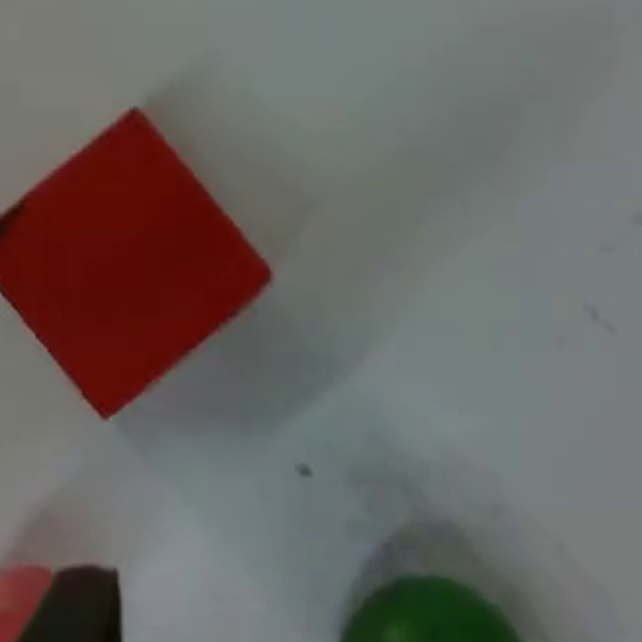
Q1. Could a parallel gripper set to 3 in close around the red block at pixel (118,259)?
(1) No
(2) Yes
A1. (2) Yes

Q2. Depth of the red block at pixel (118,259) from the viewer?
(1) 40.6 in
(2) 25.4 in
(3) 16.0 in
(4) 10.0 in
A2. (4) 10.0 in

